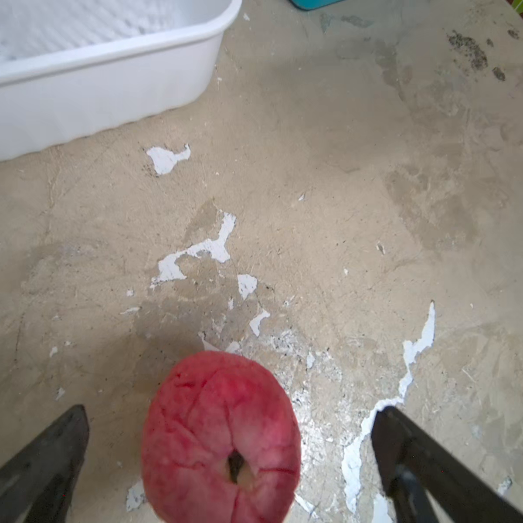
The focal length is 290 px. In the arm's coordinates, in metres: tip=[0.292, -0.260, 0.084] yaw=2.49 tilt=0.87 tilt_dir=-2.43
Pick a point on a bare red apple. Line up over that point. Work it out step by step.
Bare red apple: pixel (221, 441)
Where the gripper would land: (228, 421)
Gap right in the picture: about -0.002 m
Gap up in the picture: about -0.005 m
Picture right, in the arm's axes = (cos(yaw), sin(yaw)) = (cos(2.49), sin(2.49)) = (-0.795, 0.606)
Picture up, in the arm's axes = (-sin(yaw), cos(yaw)) = (-0.606, -0.795)
Move = gap right * picture right + gap up * picture up = -0.002 * (-0.795, 0.606) + (-0.005) * (-0.606, -0.795) = (0.005, 0.003) m
Target = tip + move = (0.292, -0.260) + (0.005, 0.003) = (0.297, -0.257) m
Distance to move = sqrt(0.005^2 + 0.003^2) = 0.006 m
Lined up before moving (within 0.02 m)? 0.006 < 0.02, so yes
